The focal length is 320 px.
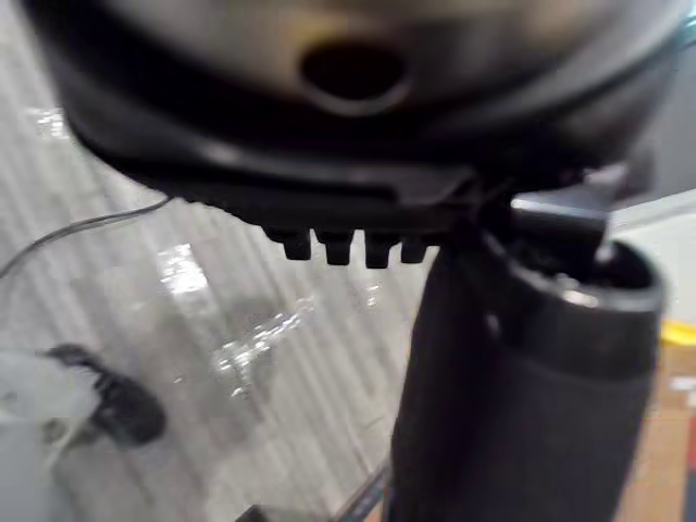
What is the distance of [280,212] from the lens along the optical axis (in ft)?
0.296

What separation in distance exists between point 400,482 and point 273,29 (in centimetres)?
7.8

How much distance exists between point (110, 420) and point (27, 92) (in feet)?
1.628

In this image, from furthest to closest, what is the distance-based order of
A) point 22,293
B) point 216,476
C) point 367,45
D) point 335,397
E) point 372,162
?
point 335,397 > point 216,476 > point 22,293 > point 372,162 > point 367,45

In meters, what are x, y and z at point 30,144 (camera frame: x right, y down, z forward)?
(-0.480, -0.198, 0.455)

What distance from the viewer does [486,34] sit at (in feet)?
0.120

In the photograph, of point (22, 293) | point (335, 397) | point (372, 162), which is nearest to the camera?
point (372, 162)

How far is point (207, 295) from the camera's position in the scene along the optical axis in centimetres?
57.9

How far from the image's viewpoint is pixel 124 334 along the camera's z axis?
0.503 m

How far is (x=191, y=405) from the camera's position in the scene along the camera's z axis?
55.0 cm

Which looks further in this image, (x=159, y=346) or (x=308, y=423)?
(x=308, y=423)

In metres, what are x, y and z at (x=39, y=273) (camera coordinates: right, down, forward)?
(-0.457, -0.010, 0.451)

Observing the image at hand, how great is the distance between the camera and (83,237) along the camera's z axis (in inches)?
19.03

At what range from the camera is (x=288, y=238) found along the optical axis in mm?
116

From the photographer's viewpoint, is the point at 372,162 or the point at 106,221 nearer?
the point at 372,162

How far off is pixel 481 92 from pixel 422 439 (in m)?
0.057

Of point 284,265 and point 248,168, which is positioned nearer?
point 248,168

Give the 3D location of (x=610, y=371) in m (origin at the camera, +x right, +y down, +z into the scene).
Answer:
(0.032, 0.012, 0.042)

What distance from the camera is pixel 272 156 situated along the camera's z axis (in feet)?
0.213

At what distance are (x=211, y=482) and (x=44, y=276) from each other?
0.415m

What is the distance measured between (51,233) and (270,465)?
1.736 ft

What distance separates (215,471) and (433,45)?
0.689 m

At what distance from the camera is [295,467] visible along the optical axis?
0.654 m
